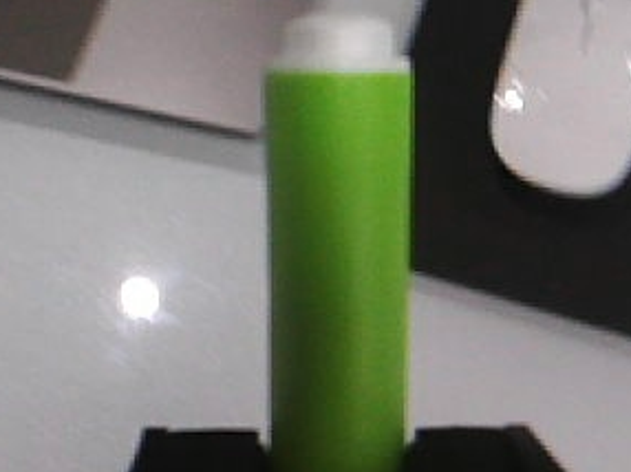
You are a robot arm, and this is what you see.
1. How far is the spot at pixel (321, 279) from me, looking through this camera? Roughly is fine. Spell it out.
one hundred one millimetres
2. Report the depth value at the spot at pixel (369, 303). Roughly is fine. Spell it out.
one hundred two millimetres
3. Say the depth of the spot at pixel (464, 331). Roughly is fine. Spell it out.
four hundred millimetres
4. Less than 1000 millimetres from the camera: is that where the spot at pixel (528, 215) is? (Y/N)
Y
5. What distance is the spot at pixel (294, 451) from the camera at? Roughly is fine. Spell it out.
one hundred six millimetres
